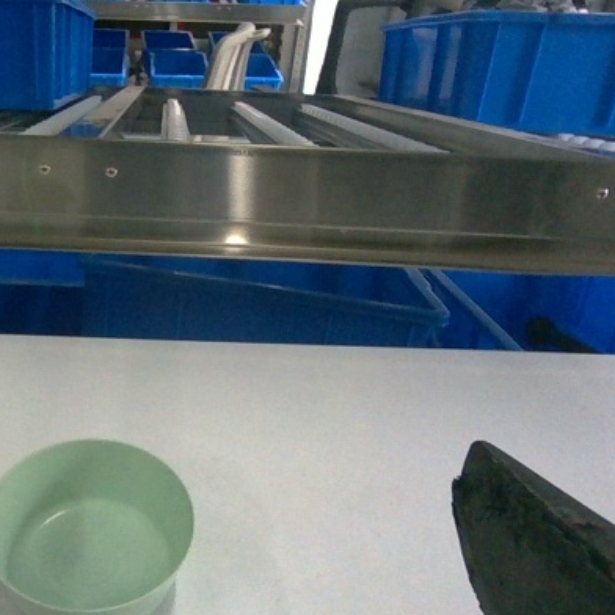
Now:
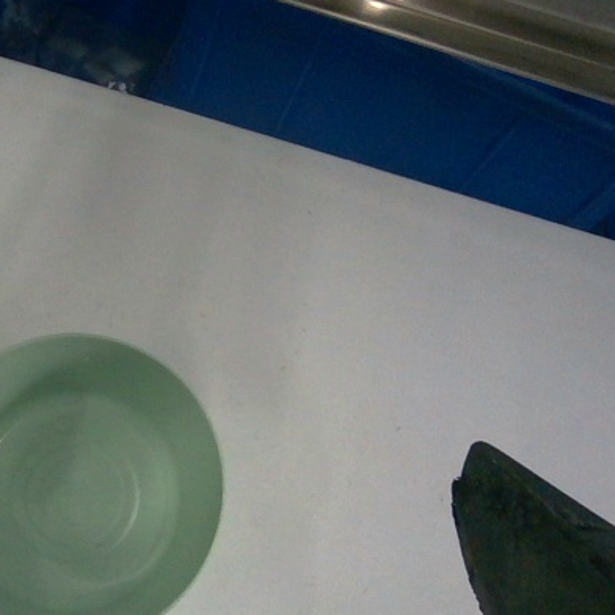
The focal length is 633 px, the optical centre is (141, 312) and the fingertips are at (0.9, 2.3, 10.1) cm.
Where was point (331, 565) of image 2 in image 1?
[289, 567]
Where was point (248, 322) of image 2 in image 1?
[181, 437]
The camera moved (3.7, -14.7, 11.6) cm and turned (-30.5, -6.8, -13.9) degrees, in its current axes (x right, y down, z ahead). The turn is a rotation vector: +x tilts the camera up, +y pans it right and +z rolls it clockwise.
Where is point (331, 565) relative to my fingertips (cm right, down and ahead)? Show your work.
Same point in image 1: (289, 567)
Lens distortion: small
Without the rotation = (289, 567) rotated by (30.5, 6.8, 13.9) degrees = (334, 257)
Parallax in y = 257 - 565 = -308 px
Pixels from centre = 257 - 312 = -55 px
Depth = (focal length · move down - pixels from centre · move ahead) / parallax = (633 · (-14.7) - (-55) · 11.6) / (-308) = (-9305.1 - (-638)) / (-308) = -8667.1 / (-308) = 28.1 cm
Right of the camera = (x - centre x) · depth / focal length = (331 - 141) · 28.1 / 633 = 8.4 cm
Down from the camera = (y - centre y) · depth / focal length = (565 - 312) · 28.1 / 633 = 11.2 cm
Offset = (right, down, depth) - fingertips = (8.4, 11.2, 28.1) - (0.9, 2.3, 10.1) = (7.5, 8.9, 18.0) cm
Would closing now pinch that exact spot? no
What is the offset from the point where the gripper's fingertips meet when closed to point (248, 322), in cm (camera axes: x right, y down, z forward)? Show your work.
Same point in image 1: (181, 437)
Lens distortion: small
Without the rotation = (181, 437) rotated by (30.5, 6.8, 13.9) degrees = (271, 109)
Parallax in y = 109 - 322 = -213 px
Pixels from centre = 109 - 312 = -203 px
Depth = (focal length · move down - pixels from centre · move ahead) / parallax = (633 · (-14.7) - (-203) · 11.6) / (-213) = (-9305.1 - (-2354.8)) / (-213) = -6950.3 / (-213) = 32.6 cm
Right of the camera = (x - centre x) · depth / focal length = (248 - 141) · 32.6 / 633 = 5.5 cm
Down from the camera = (y - centre y) · depth / focal length = (322 - 312) · 32.6 / 633 = 0.5 cm
Offset = (right, down, depth) - fingertips = (5.5, 0.5, 32.6) - (0.9, 2.3, 10.1) = (4.6, -1.8, 22.5) cm
Would closing now pinch that exact spot? no
